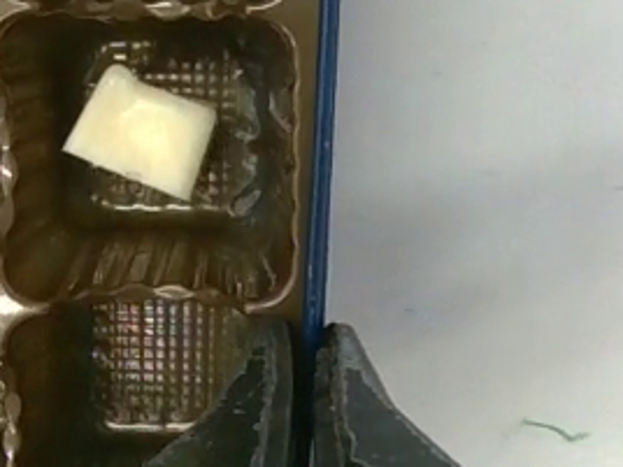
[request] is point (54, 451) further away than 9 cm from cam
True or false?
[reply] True.
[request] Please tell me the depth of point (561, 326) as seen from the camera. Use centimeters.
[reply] Around 23.0 cm.
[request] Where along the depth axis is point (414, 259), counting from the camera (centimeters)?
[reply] Around 22.1 cm.
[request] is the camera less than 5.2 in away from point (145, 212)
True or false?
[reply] False.
